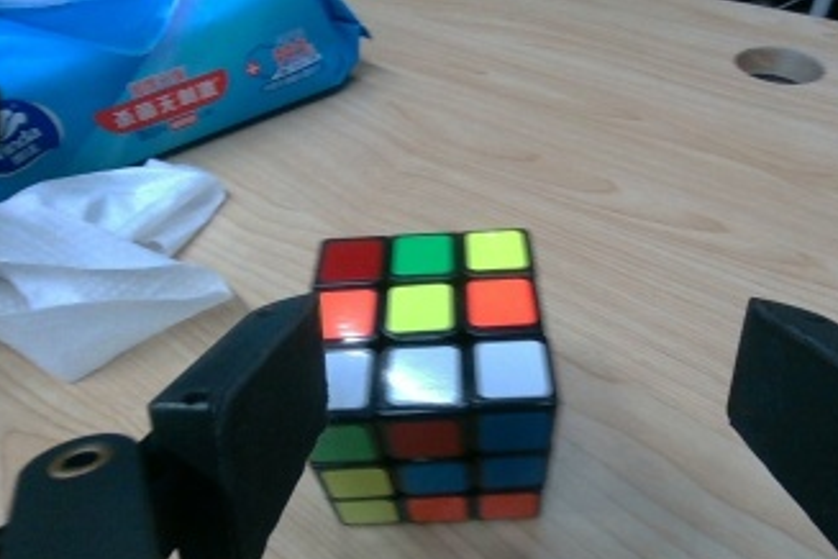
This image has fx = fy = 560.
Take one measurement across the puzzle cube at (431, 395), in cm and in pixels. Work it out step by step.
Actual size ≈ 7.5 cm
Opposite edges: (424, 235), (437, 522)
Size in the image = √((437 − 424)² + (522 − 235)²) = 287 px
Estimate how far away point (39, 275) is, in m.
0.182
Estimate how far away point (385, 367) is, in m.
0.113
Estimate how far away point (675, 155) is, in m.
0.267
